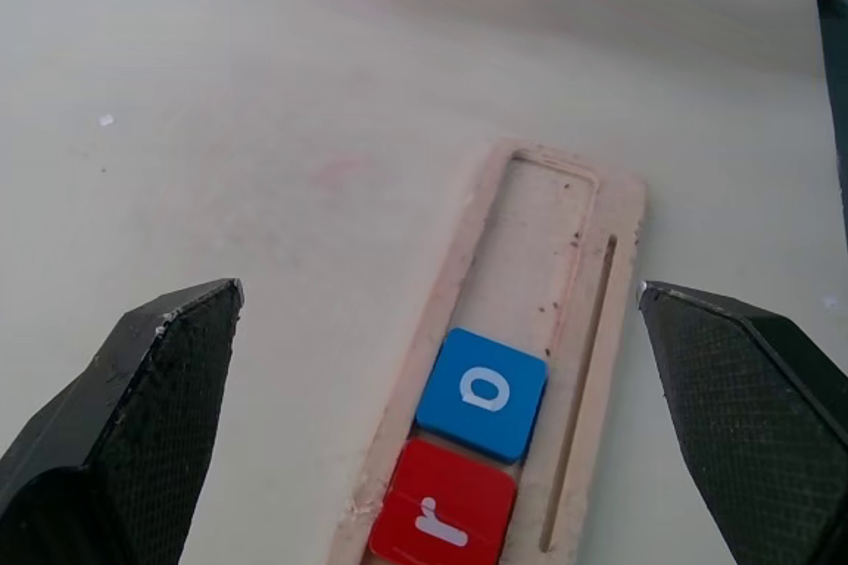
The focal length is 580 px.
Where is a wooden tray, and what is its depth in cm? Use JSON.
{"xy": [533, 275], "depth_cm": 20.2}
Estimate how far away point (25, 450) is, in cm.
5.8
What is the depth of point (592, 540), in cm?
15.4
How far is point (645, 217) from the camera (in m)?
0.214
